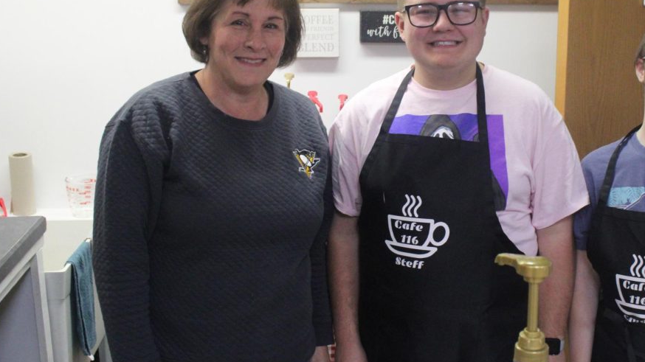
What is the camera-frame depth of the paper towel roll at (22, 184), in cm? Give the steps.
Opposite edges: (21, 152), (23, 215)
Physical size parallel to the image plane ~ 24.1 cm
Apparent size = sqrt((23 - 21)**2 + (215 - 152)**2) = 63 px
Focal length ~ 720 px
Distance = focal length * physical size / apparent size = 720 * 24.1 / 63 = 275.4 cm
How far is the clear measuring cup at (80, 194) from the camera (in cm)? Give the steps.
Opposite edges: (80, 175), (80, 218)
Physical size parallel to the image plane ~ 16.5 cm
Apparent size = 218 - 175 = 43 px
Distance = focal length * physical size / apparent size = 720 * 16.5 / 43 = 276.3 cm
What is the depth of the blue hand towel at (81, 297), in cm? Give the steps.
Opposite edges: (80, 243), (88, 356)
Physical size parallel to the image plane ~ 35.5 cm
Apparent size = sqrt((88 - 80)**2 + (356 - 243)**2) = 113 px
Distance = focal length * physical size / apparent size = 720 * 35.5 / 113 = 226.2 cm
